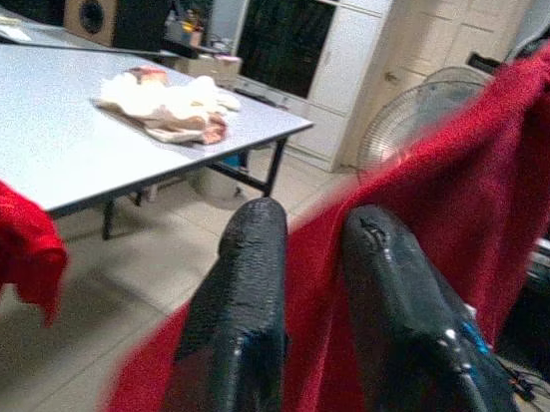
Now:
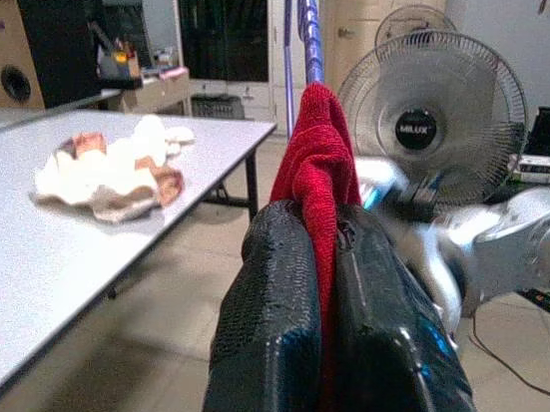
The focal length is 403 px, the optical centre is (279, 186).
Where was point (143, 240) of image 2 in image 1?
[184, 160]
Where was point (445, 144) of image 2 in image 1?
hidden
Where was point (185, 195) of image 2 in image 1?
[225, 143]
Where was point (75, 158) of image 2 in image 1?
[139, 83]
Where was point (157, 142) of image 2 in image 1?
[209, 98]
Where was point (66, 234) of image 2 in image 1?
[119, 135]
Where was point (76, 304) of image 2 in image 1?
[123, 181]
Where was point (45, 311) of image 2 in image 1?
[97, 177]
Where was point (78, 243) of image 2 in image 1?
[129, 144]
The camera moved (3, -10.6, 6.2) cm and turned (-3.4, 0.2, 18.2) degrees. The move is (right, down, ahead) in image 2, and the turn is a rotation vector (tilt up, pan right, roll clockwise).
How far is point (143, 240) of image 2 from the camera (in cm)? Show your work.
Same point in image 1: (184, 160)
Lens distortion: small
Corrected for the turn = (184, 160) rotated by (3.4, -0.2, -18.2) degrees = (175, 168)
Disparity in y = 168 - 240 = -72 px
Pixels from centre = 168 - 186 = -18 px
Depth = (focal length × move down - pixels from centre × move ahead) / disparity = (403 × (-10.6) - (-18) × 6.2) / (-72) = (-4271.8 - (-111.6)) / (-72) = -4160.2 / (-72) = 57.8 cm
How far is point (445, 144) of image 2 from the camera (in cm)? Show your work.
Same point in image 1: hidden, so can't triangulate
Depth ≈ 99.1 cm
